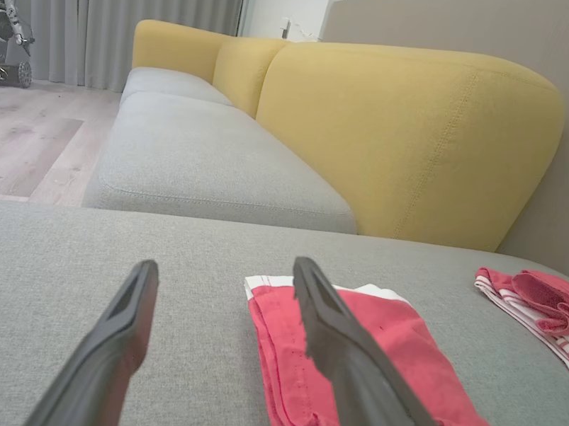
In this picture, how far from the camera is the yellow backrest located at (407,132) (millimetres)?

about 750 millimetres

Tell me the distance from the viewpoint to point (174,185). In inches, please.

about 24.6 inches

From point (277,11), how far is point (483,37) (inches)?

about 69.9 inches

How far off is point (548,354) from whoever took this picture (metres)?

about 0.379 metres

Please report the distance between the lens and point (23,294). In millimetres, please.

about 244 millimetres

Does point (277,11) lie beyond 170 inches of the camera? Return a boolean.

false

